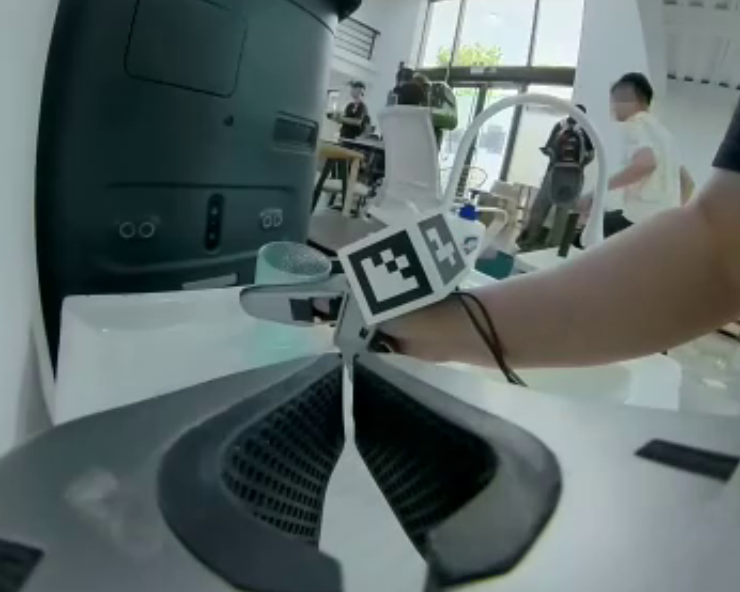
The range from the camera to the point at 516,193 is 4101 millimeters.
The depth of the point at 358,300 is 256 millimeters.
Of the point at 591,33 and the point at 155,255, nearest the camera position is the point at 155,255.
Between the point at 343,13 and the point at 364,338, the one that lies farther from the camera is the point at 343,13.
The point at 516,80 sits 4284 millimeters from the camera.
